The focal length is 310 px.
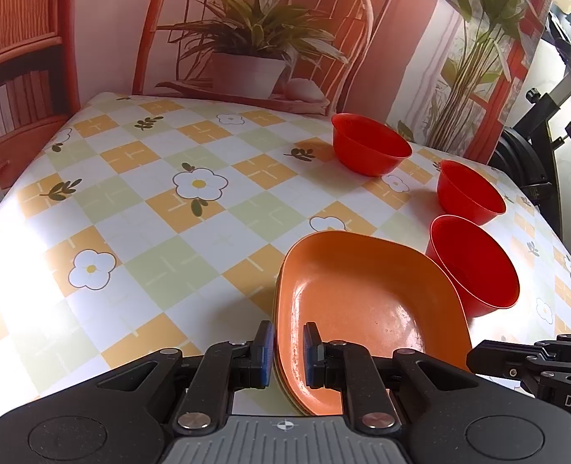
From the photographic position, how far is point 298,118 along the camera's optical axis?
0.501m

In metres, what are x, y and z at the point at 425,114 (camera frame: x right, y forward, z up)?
(0.340, 0.673, 0.293)

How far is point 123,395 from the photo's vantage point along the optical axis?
61 millimetres

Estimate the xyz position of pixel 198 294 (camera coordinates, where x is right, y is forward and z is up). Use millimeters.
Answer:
(-65, 224, -46)

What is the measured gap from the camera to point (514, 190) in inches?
22.58

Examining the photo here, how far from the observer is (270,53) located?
51.7cm

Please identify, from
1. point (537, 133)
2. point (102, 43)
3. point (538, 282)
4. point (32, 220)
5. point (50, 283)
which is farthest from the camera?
point (537, 133)

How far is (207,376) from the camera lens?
76mm

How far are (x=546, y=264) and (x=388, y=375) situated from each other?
0.514 meters

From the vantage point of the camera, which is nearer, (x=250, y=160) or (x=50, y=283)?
(x=50, y=283)

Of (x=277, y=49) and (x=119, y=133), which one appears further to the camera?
(x=277, y=49)

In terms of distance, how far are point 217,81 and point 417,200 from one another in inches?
16.33

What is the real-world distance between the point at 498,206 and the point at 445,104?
40.2 centimetres

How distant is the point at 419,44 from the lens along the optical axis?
536mm

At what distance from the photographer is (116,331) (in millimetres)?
185

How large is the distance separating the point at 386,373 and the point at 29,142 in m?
0.686

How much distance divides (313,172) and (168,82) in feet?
1.159

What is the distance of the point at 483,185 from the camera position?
1.355 ft

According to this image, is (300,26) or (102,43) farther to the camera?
(300,26)

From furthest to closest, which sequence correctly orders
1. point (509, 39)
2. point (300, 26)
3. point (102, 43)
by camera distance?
1. point (509, 39)
2. point (300, 26)
3. point (102, 43)

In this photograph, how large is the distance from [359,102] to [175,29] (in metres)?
0.409

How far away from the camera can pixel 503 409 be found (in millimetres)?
51

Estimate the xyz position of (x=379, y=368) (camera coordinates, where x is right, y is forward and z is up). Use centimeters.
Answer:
(3.0, 8.9, -4.3)
